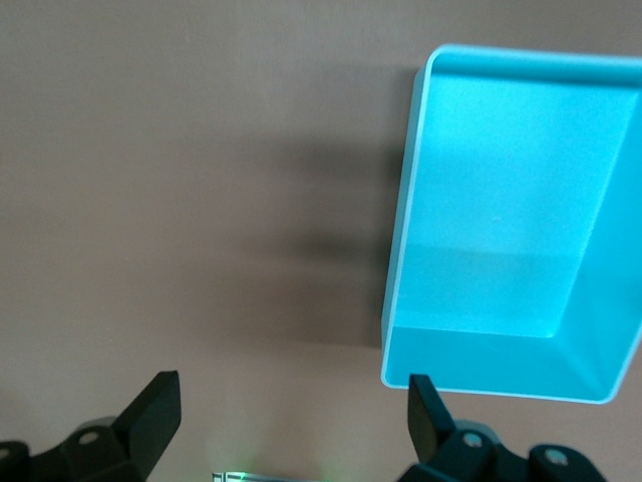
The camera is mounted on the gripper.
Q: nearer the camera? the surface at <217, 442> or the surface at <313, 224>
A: The surface at <313, 224>
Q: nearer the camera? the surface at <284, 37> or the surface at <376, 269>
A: The surface at <284, 37>
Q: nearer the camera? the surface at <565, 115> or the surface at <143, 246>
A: The surface at <565, 115>
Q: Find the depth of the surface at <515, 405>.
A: 52.6 centimetres
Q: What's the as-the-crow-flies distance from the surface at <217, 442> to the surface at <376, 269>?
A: 36.5 centimetres
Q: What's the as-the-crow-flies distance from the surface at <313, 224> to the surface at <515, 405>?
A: 37.6 centimetres
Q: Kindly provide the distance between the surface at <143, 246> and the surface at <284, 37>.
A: 28.1 centimetres
